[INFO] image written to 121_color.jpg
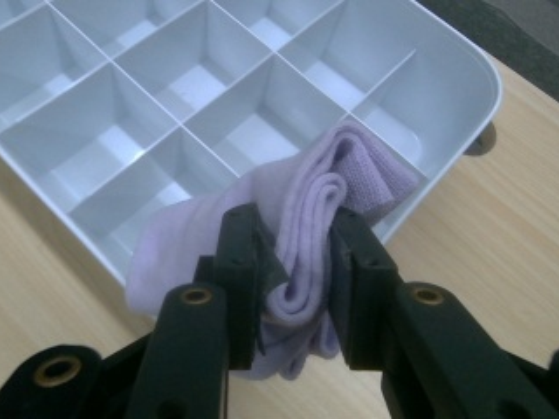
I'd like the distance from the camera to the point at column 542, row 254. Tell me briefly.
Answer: 11.3 inches from the camera.
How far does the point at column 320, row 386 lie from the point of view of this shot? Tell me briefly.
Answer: About 9.1 inches.
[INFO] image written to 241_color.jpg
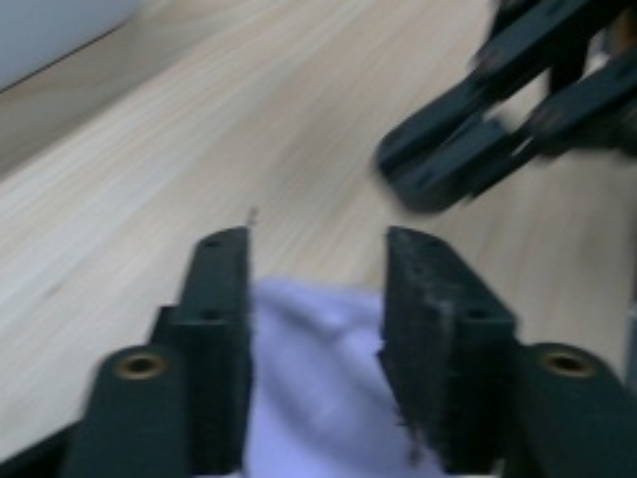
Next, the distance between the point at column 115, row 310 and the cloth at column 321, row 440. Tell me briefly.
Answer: Somewhere around 3.0 inches.
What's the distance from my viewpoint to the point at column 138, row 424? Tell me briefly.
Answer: It's roughly 2.3 inches from the lens.
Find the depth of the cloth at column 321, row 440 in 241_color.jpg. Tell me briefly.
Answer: Roughly 7.0 inches from the viewpoint.
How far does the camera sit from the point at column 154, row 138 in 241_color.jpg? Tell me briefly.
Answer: Approximately 8.7 inches.
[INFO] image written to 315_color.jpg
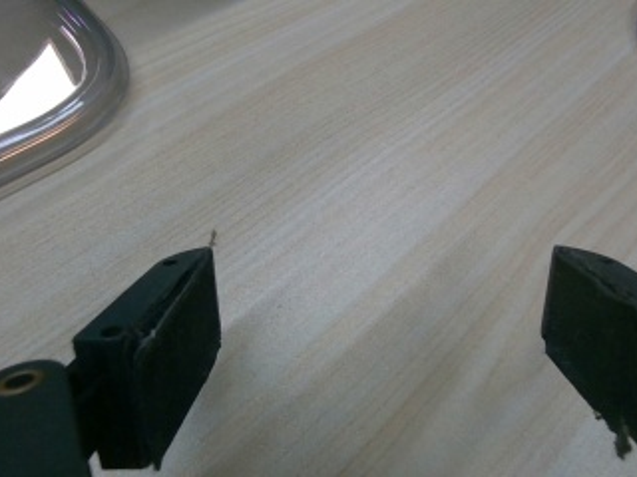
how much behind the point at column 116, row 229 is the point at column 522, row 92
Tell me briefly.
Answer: Roughly 1.5 inches farther from the camera.
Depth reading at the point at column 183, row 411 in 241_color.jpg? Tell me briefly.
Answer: Maybe 2.5 inches.
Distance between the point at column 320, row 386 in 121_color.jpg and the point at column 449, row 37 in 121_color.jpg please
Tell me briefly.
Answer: Roughly 8.9 inches in a straight line.
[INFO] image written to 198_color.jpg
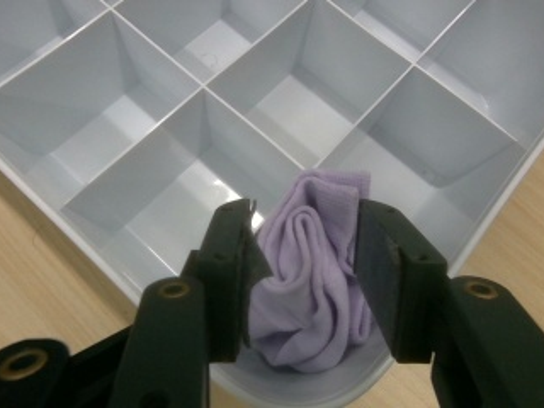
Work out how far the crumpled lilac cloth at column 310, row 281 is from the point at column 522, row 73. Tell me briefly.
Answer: Around 7.2 inches, point to point.
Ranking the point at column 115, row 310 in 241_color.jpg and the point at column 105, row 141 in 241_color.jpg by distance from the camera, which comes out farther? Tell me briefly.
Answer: The point at column 105, row 141 in 241_color.jpg is farther.
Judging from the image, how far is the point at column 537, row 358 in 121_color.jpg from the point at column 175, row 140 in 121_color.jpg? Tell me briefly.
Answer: It's about 10.7 inches.
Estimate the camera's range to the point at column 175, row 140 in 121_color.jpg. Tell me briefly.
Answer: Maybe 8.7 inches.
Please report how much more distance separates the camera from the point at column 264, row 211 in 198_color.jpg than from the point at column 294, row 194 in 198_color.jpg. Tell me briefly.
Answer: Approximately 2.5 inches.
